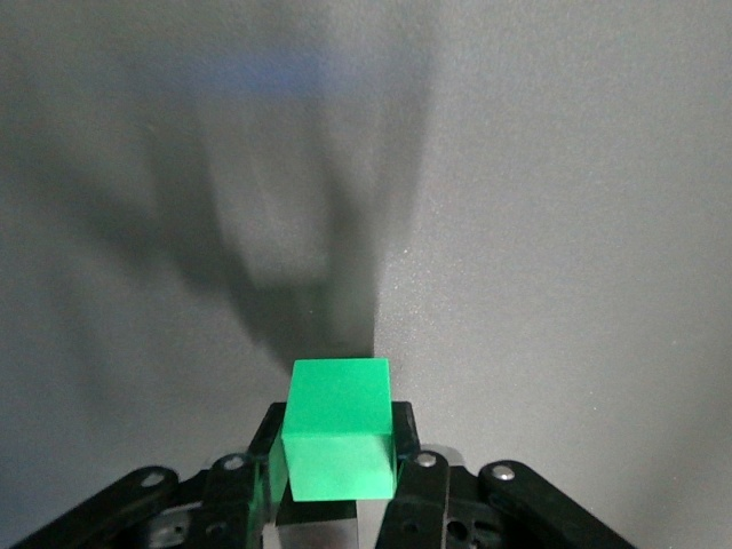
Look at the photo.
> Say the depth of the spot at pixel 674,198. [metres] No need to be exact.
0.17
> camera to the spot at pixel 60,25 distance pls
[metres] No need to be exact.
0.12
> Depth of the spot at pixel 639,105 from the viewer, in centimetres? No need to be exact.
15
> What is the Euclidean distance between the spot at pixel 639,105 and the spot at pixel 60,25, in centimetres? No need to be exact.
18
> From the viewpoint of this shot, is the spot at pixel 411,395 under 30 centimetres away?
Yes.
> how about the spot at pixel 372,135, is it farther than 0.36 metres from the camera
No.
